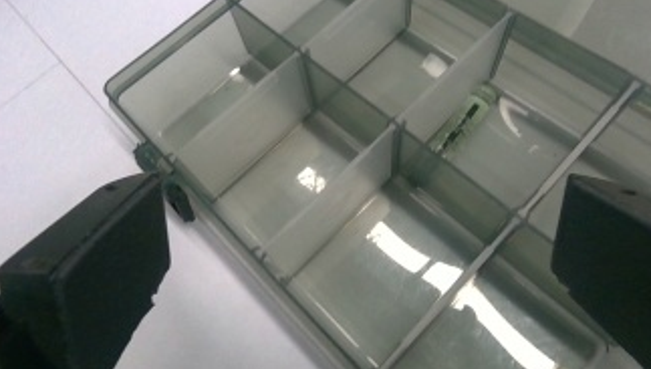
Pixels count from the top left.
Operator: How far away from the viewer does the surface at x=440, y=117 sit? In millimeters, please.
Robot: 177
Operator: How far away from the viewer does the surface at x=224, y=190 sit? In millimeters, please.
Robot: 190
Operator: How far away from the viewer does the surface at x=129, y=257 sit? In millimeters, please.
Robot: 76
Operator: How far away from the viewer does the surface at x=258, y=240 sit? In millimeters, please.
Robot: 180
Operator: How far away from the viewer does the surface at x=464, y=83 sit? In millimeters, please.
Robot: 172
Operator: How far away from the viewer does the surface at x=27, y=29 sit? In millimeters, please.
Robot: 248
